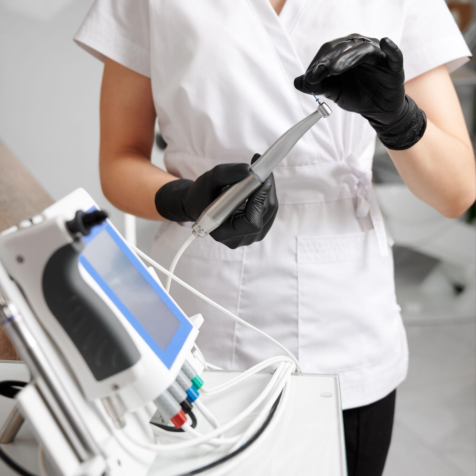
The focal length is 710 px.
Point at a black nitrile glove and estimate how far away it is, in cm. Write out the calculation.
Location: (367, 86)
Edge pixels: (321, 47), (423, 133)
Size in pixels = sqrt((423 - 321)^2 + (133 - 47)^2) = 133 px
Real size: about 15.6 cm
Depth = focal length * real size / size in pixels = 710 * 15.6 / 133 = 83.3 cm
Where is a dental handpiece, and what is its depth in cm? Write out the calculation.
Location: (254, 175)
Edge pixels: (194, 234), (326, 104)
Size in pixels = sqrt((326 - 194)^2 + (234 - 104)^2) = 185 px
Real size: about 19.6 cm
Depth = focal length * real size / size in pixels = 710 * 19.6 / 185 = 75.2 cm
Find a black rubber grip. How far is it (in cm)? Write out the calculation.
Location: (86, 316)
Edge pixels: (50, 257), (120, 371)
Size in pixels = sqrt((120 - 50)^2 + (371 - 257)^2) = 134 px
Real size: about 10.7 cm
Depth = focal length * real size / size in pixels = 710 * 10.7 / 134 = 56.7 cm
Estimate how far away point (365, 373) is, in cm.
94.4
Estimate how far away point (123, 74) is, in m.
1.007
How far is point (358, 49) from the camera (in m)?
0.759
